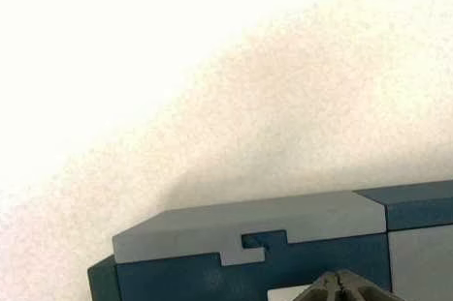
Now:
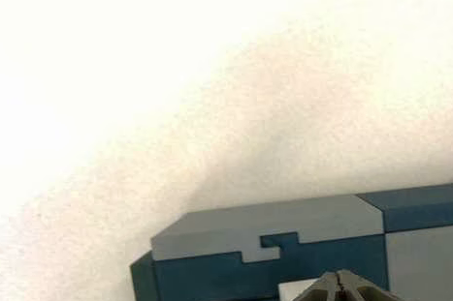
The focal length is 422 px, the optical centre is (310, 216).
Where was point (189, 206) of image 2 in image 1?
[167, 204]
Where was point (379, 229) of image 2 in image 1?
[381, 227]
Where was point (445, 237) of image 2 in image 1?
out of view
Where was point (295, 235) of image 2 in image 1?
[283, 234]
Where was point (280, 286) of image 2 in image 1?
[269, 294]
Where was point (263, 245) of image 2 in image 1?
[245, 245]
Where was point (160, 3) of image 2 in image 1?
out of view
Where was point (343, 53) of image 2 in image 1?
[339, 35]
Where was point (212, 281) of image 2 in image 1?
[186, 287]
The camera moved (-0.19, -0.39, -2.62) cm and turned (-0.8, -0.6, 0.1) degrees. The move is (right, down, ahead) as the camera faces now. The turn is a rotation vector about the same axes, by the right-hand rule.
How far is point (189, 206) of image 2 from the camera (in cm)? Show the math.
Same point in image 1: (167, 204)
Lens distortion: small
With the camera's turn undone = (167, 204) rotated by (0.8, 0.6, -0.1) degrees = (172, 198)
Parallax in x = 172 - 189 = -17 px
Pixels from centre = 172 - 310 = -138 px
Depth = (focal length * move right - pixels from centre * move ahead) / parallax = (422 * (-0.19) - (-138) * (-2.62)) / (-17) = (-80.18 - 361.56) / (-17) = -441.74 / (-17) = 26.0 cm
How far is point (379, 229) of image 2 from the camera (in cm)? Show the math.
Same point in image 1: (381, 227)
Lens distortion: small
With the camera's turn undone = (381, 227) rotated by (0.8, 0.6, -0.1) degrees = (386, 221)
Parallax in y = 221 - 229 = -8 px, too small to triangulate
Depth by eye: about 18.1 cm
